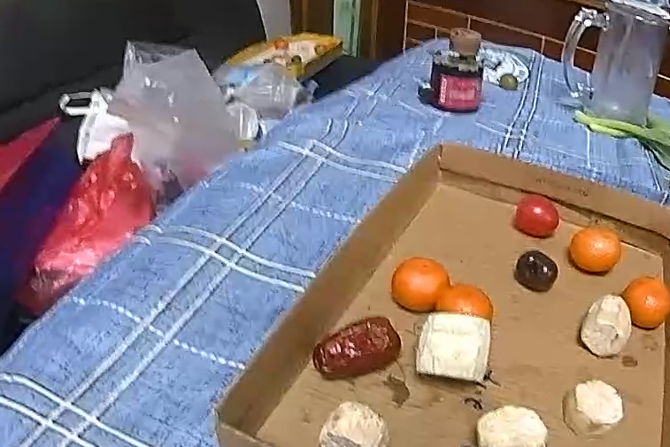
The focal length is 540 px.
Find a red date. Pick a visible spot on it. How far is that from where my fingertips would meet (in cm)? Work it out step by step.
Where the fingertips would meet: at (345, 445), depth ≈ 13.1 cm
Red date: at (365, 344), depth ≈ 26.8 cm
Forward = object depth - fingertip depth = 26.8 - 13.1 = 13.7 cm
Right of the fingertips ≈ 1.0 cm
Down from the fingertips ≈ -1.5 cm
Straight-line distance = √(forward² + right² + down²) = √(13.7² + 1.0² + (-1.5)²) = 13.8 cm
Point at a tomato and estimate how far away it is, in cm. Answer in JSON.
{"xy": [537, 217], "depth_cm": 36.9}
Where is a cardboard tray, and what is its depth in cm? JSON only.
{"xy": [429, 425], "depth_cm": 25.6}
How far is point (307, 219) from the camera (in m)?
0.388
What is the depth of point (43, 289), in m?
0.677
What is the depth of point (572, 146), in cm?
51.9
